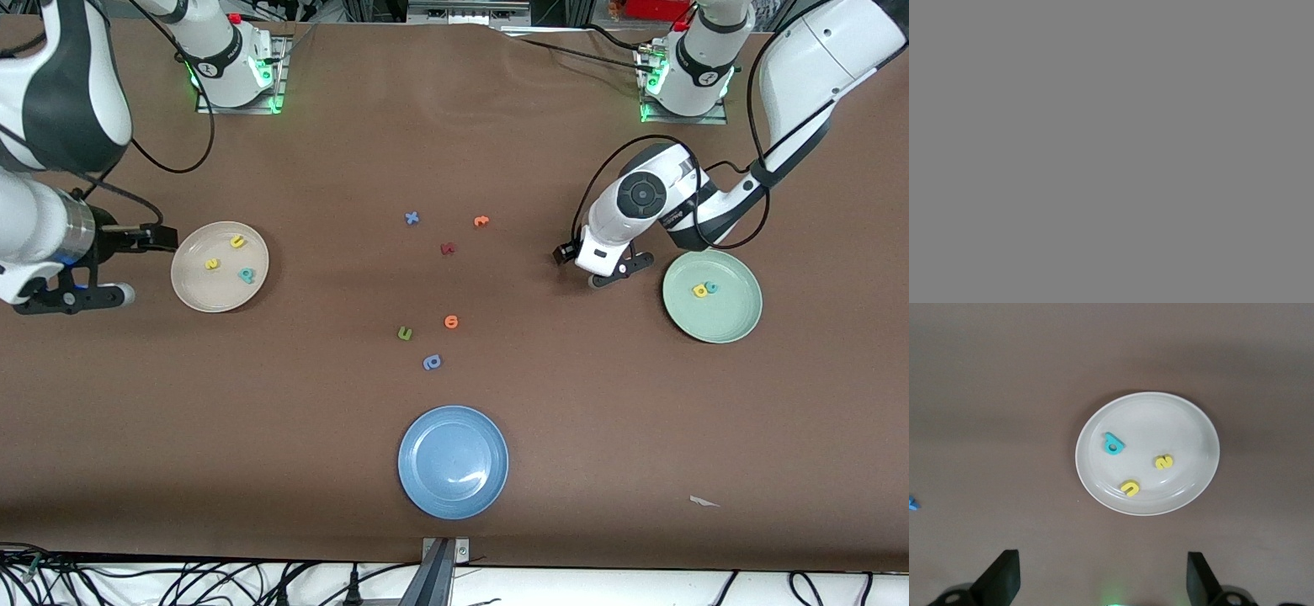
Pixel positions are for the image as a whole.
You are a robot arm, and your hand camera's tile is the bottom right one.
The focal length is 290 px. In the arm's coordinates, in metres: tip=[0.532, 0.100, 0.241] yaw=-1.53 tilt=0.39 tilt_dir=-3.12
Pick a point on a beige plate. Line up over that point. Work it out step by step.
Beige plate: at (1147, 453)
Going straight down, the gripper lands at: (1115, 411)
Gap right in the picture ~ 0.043 m
Gap up in the picture ~ -0.066 m
Picture right, in the arm's axes = (cos(yaw), sin(yaw)) = (cos(-1.53), sin(-1.53)) = (0.041, -0.999)
Picture up, in the arm's axes = (-sin(yaw), cos(yaw)) = (0.999, 0.041)
Move = gap right * picture right + gap up * picture up = 0.043 * (0.041, -0.999) + (-0.066) * (0.999, 0.041) = (-0.064, -0.046) m
Goal = tip + move = (0.532, 0.100) + (-0.064, -0.046) = (0.468, 0.054) m
Length of the move = sqrt((-0.064)**2 + (-0.046)**2) = 0.079 m
Lined up before moving (within 0.02 m)? 0.079 >= 0.02, so no
